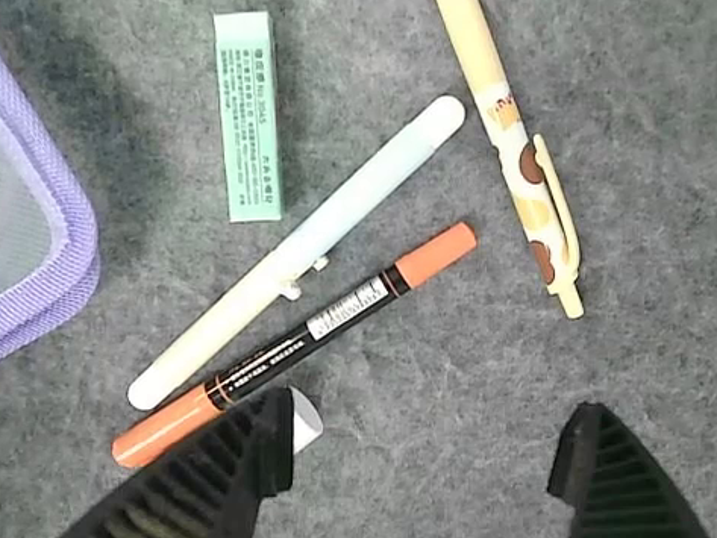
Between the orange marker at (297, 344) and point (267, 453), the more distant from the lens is the orange marker at (297, 344).
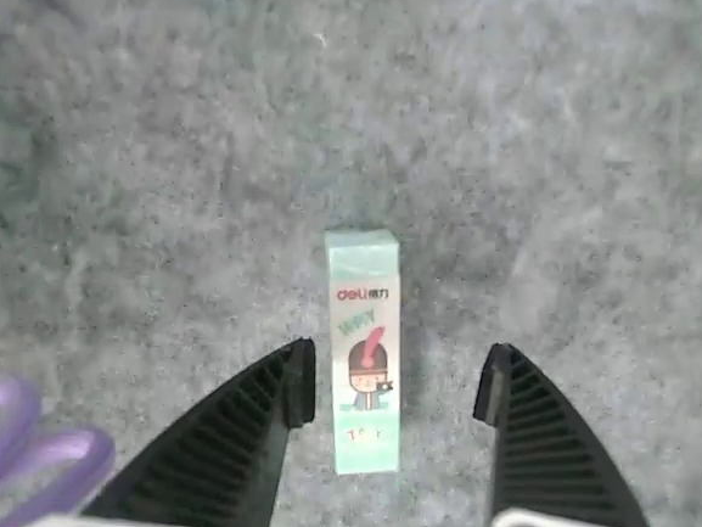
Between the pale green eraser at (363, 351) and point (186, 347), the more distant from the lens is point (186, 347).
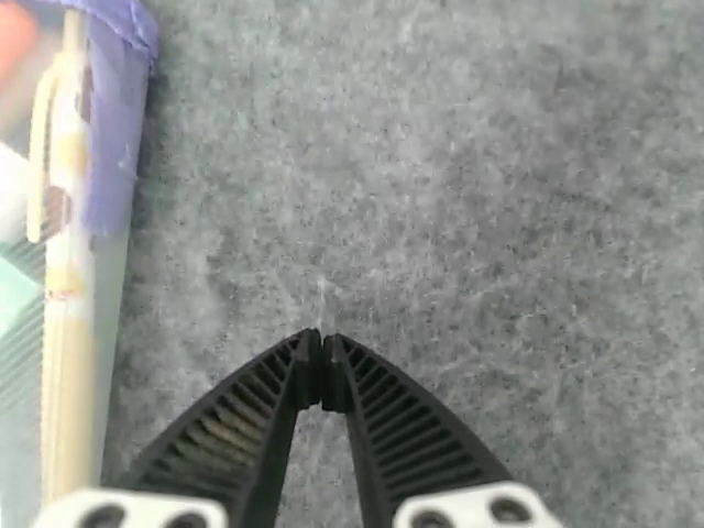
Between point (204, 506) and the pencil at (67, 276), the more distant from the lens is the pencil at (67, 276).
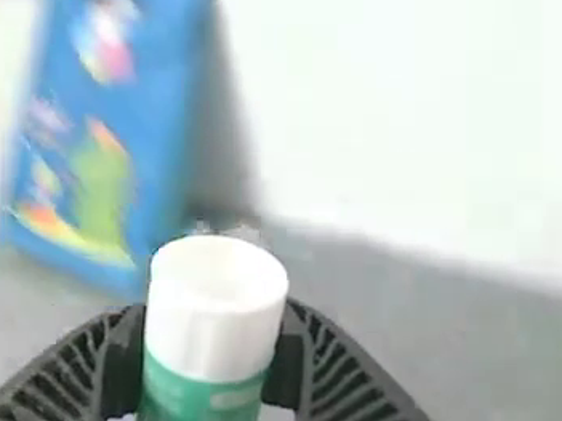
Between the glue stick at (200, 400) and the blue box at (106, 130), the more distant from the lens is the blue box.
